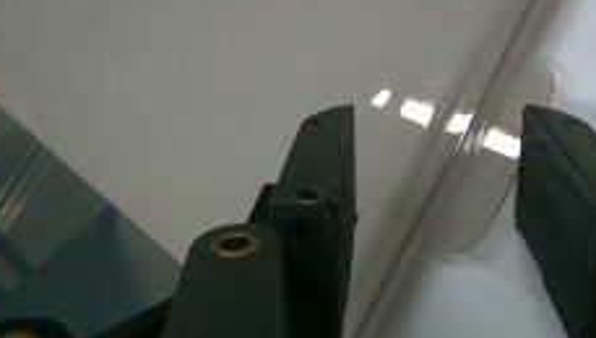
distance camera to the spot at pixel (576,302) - 2.9 inches
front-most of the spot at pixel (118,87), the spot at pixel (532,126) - the spot at pixel (532,126)
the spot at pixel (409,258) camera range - 4.4 inches
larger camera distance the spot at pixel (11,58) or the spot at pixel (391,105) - the spot at pixel (11,58)
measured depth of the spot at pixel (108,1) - 7.7 inches
